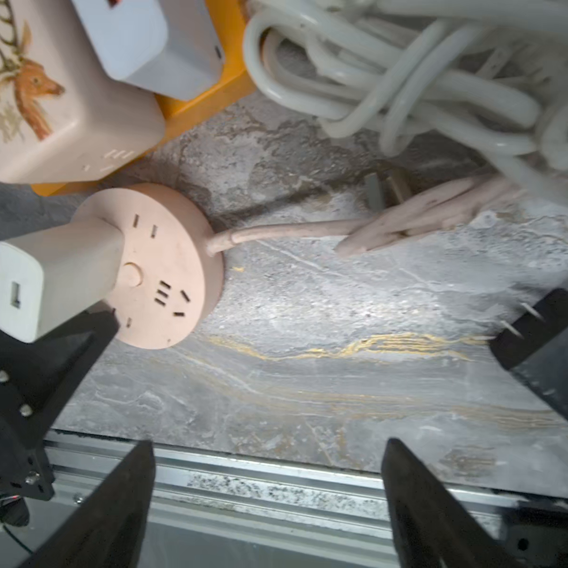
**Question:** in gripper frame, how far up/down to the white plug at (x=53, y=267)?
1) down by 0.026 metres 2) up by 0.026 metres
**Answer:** 2

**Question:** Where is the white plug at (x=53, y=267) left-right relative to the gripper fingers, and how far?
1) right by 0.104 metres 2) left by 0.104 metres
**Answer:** 2

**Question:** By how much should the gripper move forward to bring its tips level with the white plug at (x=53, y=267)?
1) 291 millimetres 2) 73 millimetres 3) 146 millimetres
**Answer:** 2

